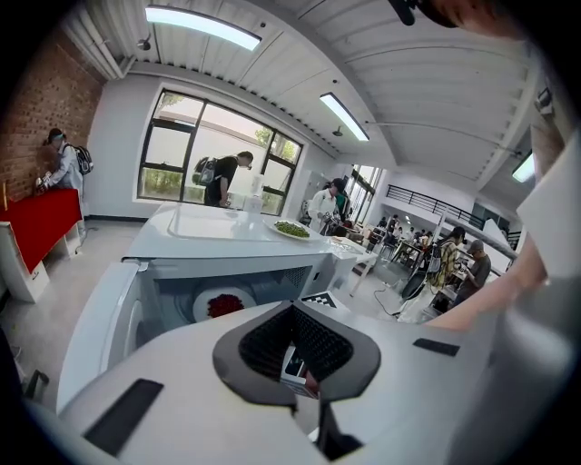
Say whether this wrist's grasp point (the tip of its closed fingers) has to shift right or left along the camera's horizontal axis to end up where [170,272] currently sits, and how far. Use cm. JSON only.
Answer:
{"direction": "left", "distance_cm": 15.0}

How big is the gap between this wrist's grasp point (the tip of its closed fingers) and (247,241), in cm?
15.9

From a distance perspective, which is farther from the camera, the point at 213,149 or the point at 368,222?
the point at 368,222

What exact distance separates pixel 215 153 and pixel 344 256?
132.50 inches

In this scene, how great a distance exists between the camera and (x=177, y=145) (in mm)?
2005

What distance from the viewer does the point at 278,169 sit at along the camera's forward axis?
3552 mm

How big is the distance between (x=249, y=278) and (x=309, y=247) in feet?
0.829

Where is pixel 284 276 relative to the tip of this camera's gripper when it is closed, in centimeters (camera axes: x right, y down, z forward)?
(-2.2, 6.3, 27.0)

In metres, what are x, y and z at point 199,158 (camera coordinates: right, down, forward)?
(-1.902, -1.633, 2.378)

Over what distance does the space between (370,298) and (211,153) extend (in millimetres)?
4294

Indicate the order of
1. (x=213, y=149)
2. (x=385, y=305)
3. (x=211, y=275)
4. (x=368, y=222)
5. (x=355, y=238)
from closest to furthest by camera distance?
(x=211, y=275)
(x=385, y=305)
(x=213, y=149)
(x=355, y=238)
(x=368, y=222)

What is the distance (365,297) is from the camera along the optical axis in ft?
7.005

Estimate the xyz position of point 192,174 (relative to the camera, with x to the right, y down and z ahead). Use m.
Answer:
(-2.065, -1.293, 2.425)

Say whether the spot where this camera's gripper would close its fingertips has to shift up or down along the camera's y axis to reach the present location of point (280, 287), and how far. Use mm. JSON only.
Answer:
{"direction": "down", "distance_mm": 100}

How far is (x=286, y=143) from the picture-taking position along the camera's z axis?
3.300m

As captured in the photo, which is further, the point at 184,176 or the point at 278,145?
the point at 278,145

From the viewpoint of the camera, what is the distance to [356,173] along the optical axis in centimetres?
486.7

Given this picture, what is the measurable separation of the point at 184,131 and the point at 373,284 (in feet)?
16.571

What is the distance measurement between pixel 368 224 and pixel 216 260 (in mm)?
7248

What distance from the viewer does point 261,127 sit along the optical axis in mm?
2800

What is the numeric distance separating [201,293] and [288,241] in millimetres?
266

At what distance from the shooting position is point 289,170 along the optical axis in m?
3.743

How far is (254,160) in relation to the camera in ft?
10.120

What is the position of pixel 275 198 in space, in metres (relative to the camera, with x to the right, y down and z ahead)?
(-0.406, -1.089, 3.925)

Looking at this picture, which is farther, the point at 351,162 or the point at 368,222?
the point at 368,222

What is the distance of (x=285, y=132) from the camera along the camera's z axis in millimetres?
3019

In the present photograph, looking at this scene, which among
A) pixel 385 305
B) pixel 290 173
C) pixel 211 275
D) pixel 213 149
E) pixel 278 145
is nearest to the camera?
pixel 211 275
